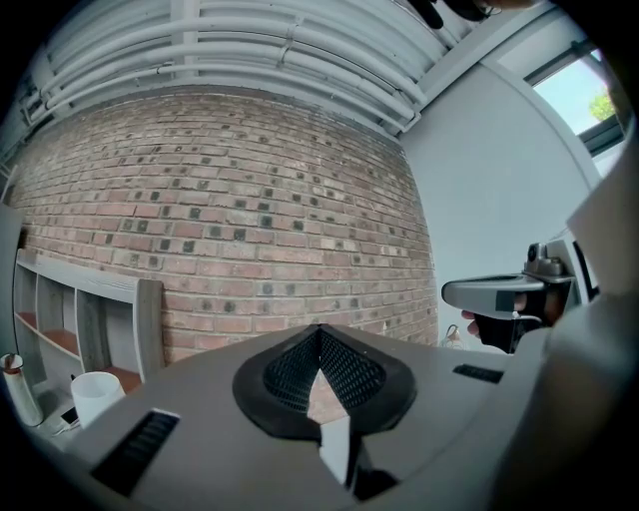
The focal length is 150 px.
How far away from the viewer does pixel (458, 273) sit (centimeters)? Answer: 73.4 centimeters
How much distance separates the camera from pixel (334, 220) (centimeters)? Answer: 62.6 centimeters
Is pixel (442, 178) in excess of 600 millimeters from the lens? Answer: yes
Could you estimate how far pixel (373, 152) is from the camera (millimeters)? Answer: 889 millimeters
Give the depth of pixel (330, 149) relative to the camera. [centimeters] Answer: 72.5 centimeters
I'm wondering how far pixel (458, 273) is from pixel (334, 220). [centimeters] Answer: 85.3 centimeters
